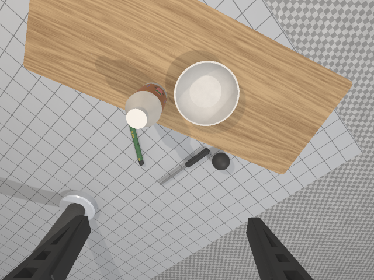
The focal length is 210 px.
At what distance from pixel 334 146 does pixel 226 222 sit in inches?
12.58

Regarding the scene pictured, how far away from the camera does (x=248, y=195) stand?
521mm

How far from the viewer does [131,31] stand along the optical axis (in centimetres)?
37.2

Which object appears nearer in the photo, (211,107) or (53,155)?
(211,107)

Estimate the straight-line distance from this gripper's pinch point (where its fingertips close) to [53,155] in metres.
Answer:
0.476

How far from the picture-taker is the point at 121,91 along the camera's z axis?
0.417m

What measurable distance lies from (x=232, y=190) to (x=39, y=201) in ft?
1.651

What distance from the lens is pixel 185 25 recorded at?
0.367 m

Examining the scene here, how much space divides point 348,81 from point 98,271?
0.840 m

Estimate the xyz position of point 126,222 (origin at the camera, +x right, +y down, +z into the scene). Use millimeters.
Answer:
(-166, 225, 567)

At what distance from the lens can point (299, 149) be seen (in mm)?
464

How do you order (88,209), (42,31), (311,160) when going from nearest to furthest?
1. (42,31)
2. (311,160)
3. (88,209)

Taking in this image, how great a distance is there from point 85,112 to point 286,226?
1.755 m

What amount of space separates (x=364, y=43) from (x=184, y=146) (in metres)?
1.263

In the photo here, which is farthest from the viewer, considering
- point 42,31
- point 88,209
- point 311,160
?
point 88,209

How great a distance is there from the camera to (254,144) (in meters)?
0.460

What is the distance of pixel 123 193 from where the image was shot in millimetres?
526

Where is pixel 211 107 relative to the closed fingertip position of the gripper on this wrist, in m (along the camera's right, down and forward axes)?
(0.060, -0.113, 0.308)

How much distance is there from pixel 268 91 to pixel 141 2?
0.931 ft

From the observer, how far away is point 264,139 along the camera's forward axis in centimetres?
45.6

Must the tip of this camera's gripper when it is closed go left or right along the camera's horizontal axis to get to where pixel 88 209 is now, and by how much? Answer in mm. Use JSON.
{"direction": "left", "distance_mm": 238}

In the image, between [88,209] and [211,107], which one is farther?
[88,209]

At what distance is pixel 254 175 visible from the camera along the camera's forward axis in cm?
49.5

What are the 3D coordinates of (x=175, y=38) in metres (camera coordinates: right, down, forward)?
(-0.022, -0.184, 0.376)

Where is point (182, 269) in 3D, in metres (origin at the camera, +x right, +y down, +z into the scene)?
(-0.046, 1.196, 1.909)
